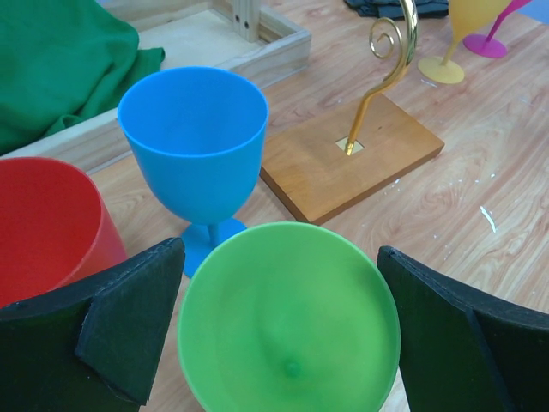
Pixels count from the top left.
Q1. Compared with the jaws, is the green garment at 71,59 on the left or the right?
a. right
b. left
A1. b.

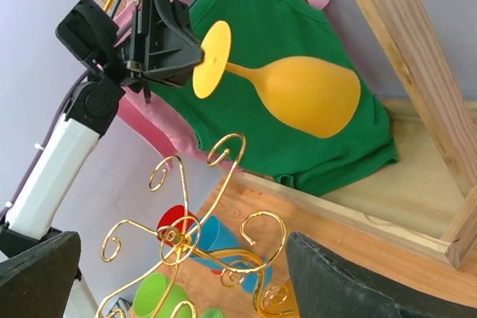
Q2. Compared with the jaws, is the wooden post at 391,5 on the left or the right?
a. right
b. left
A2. a.

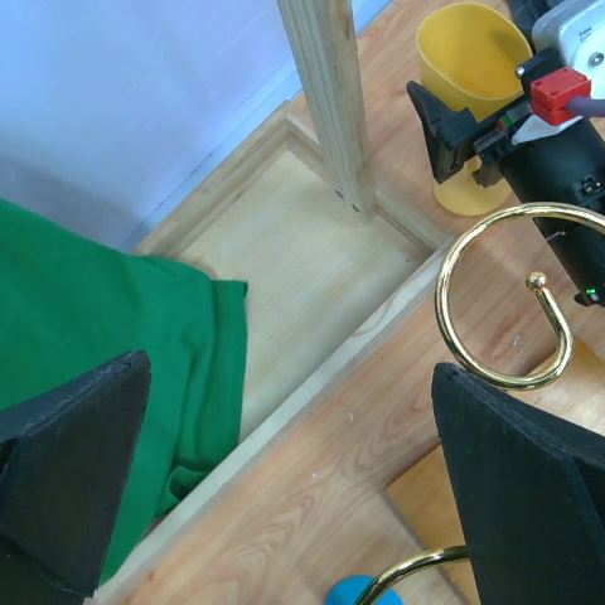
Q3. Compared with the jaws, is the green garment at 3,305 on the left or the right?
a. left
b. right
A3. a.

